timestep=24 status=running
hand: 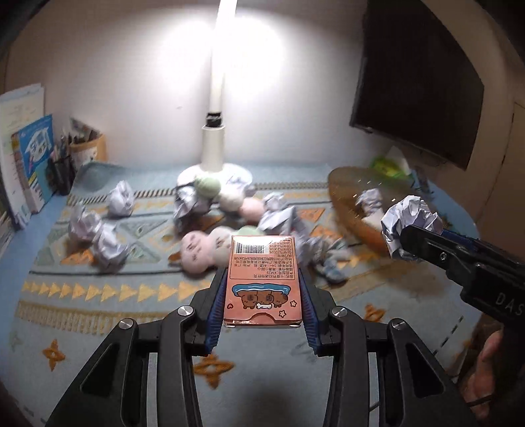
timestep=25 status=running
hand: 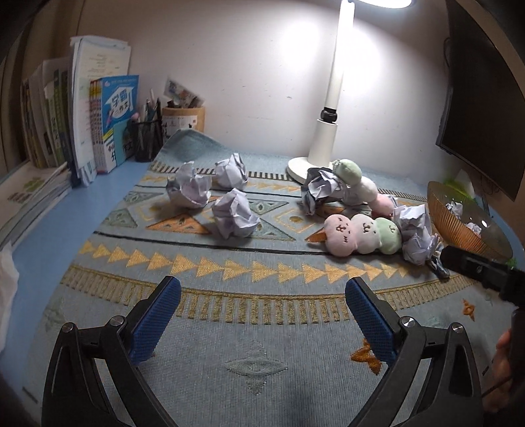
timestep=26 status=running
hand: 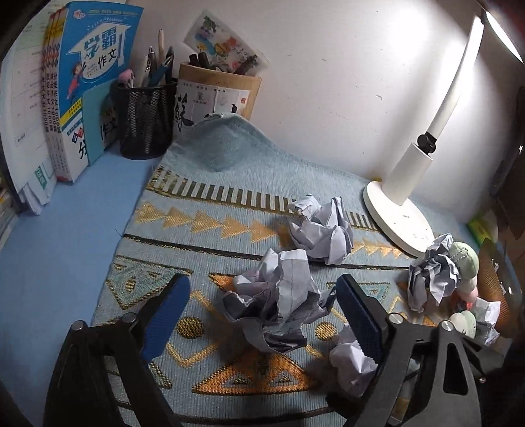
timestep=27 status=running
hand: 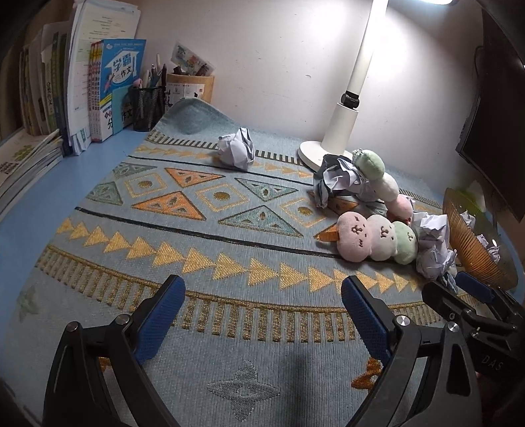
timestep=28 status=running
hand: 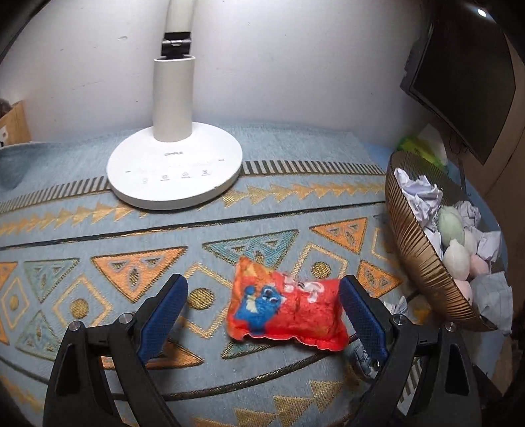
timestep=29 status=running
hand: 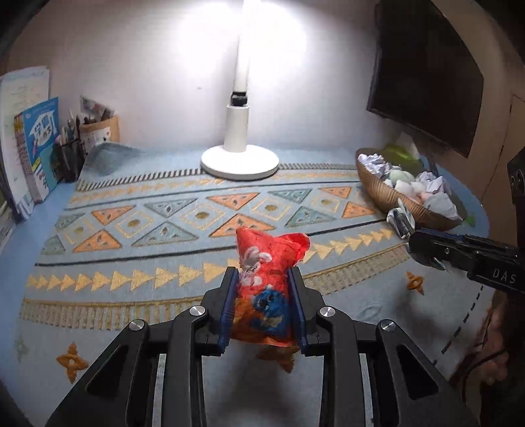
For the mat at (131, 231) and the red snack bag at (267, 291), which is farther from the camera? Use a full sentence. Measured from the camera, the farther of the mat at (131, 231) and the red snack bag at (267, 291) is the mat.
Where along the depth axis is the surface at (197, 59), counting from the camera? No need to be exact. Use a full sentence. Looking through the camera, the surface at (197, 59) is about 326 millimeters away.
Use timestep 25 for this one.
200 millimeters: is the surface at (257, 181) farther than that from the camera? yes
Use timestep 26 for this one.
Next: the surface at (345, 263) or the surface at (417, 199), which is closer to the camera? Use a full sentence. The nearer to the camera, of the surface at (345, 263) and the surface at (417, 199), is the surface at (345, 263).
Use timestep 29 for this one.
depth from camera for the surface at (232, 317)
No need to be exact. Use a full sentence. Along the camera's viewing axis, the surface at (232, 317) is 85 millimeters out.
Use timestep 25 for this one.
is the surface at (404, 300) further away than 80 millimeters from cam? yes
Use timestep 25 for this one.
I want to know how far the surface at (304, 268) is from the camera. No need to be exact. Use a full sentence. The distance between the lens and the surface at (304, 268) is 202 millimeters.
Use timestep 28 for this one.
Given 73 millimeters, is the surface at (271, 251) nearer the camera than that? no
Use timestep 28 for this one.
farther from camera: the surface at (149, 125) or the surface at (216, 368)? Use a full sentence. Of the surface at (149, 125) and the surface at (216, 368), the more remote from the camera is the surface at (149, 125).
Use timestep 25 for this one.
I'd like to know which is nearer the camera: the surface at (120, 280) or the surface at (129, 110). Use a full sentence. In the depth comparison of the surface at (120, 280) and the surface at (129, 110), the closer one is the surface at (120, 280).
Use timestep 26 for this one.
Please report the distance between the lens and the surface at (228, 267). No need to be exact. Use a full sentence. The surface at (228, 267) sits 151 millimeters from the camera.
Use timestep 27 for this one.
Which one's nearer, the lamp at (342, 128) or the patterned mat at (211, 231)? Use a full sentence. Of the lamp at (342, 128) and the patterned mat at (211, 231), the camera is closer to the patterned mat.
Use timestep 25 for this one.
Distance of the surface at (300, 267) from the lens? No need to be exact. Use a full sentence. Judging by eye, the surface at (300, 267) is 203 millimeters from the camera.
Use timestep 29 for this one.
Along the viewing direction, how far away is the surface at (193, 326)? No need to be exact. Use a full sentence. In camera coordinates, the surface at (193, 326) has a depth of 65 millimeters.
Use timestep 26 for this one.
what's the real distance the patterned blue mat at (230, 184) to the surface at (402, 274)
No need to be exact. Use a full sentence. The straight-line distance between the patterned blue mat at (230, 184) and the surface at (402, 274) is 229 millimeters.
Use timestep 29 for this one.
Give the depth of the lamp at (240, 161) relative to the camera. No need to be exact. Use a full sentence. The range from the camera to the lamp at (240, 161) is 377 millimeters.
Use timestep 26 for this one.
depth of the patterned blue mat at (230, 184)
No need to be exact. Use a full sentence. The patterned blue mat at (230, 184) has a depth from the camera of 222 millimeters.
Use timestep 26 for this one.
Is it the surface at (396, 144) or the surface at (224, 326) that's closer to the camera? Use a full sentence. In the depth comparison of the surface at (396, 144) and the surface at (224, 326), the closer one is the surface at (224, 326).
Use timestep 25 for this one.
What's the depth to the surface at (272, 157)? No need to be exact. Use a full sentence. The distance between the lens and the surface at (272, 157) is 464 millimeters.
